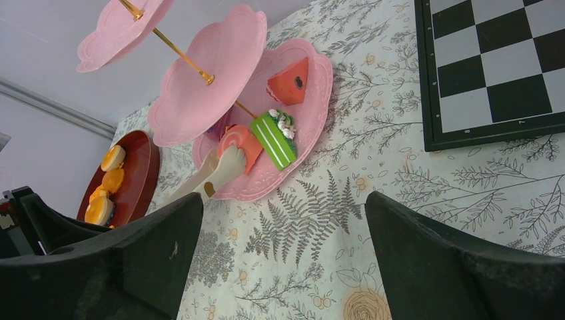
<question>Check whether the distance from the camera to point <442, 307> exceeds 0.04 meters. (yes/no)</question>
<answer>yes</answer>
